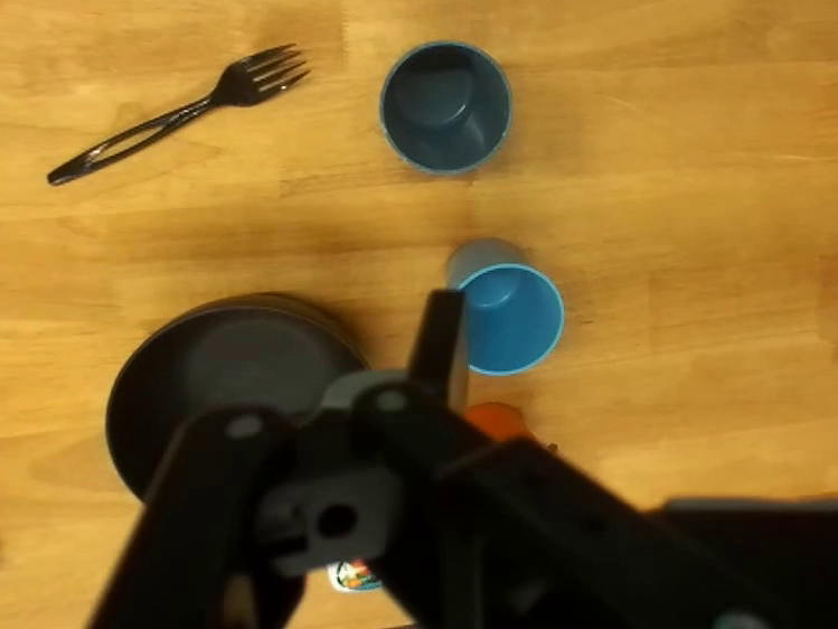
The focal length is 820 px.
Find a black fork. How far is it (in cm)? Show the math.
Position in the image: (242, 86)
Edges: (70, 159), (302, 59)
Span in the image = sqrt((302 - 70)^2 + (159 - 59)^2) = 253 px
Real span ≈ 15.8 cm
Distance = focal length * real span / span in the image = 820 * 15.8 / 253 = 51.2 cm
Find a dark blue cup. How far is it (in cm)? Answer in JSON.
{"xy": [446, 109], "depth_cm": 55.2}
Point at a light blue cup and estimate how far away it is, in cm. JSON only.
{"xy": [524, 321], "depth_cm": 56.7}
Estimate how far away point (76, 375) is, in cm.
56.2
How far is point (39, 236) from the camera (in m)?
0.529
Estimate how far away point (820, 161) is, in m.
0.627
